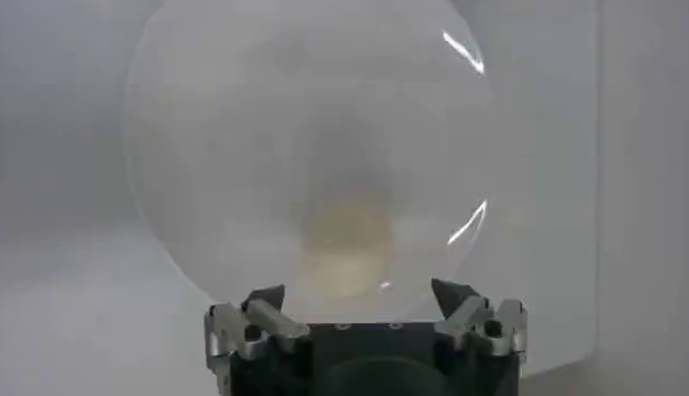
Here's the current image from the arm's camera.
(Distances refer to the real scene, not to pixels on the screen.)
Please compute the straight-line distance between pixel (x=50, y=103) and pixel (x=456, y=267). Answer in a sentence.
The Euclidean distance from pixel (x=50, y=103) to pixel (x=456, y=267) measures 35.5 cm.
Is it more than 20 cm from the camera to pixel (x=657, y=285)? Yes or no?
Yes
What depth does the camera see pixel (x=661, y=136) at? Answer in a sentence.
In camera coordinates, pixel (x=661, y=136) has a depth of 35.9 cm.
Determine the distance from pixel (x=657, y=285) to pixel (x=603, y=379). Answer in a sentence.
A straight line from pixel (x=657, y=285) to pixel (x=603, y=379) would be 14.3 cm long.
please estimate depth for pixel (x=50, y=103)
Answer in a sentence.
Seen from the camera, pixel (x=50, y=103) lies at a depth of 24.4 cm.
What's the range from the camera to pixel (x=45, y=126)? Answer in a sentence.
The distance from the camera to pixel (x=45, y=126) comes out to 24.4 cm.
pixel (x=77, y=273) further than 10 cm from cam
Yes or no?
Yes
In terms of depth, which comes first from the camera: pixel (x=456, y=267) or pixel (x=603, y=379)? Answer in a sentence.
Of pixel (x=456, y=267) and pixel (x=603, y=379), the lower depth value goes to pixel (x=456, y=267).
